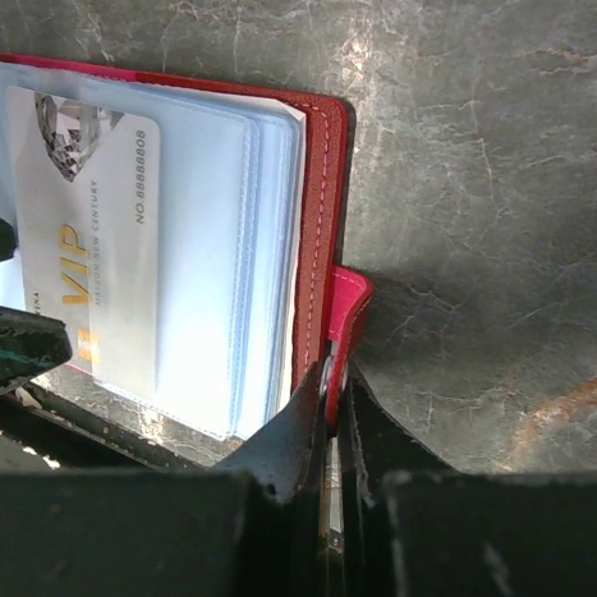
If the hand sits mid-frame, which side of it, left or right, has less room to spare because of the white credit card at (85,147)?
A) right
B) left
B) left
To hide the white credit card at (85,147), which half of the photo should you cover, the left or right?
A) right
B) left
B) left
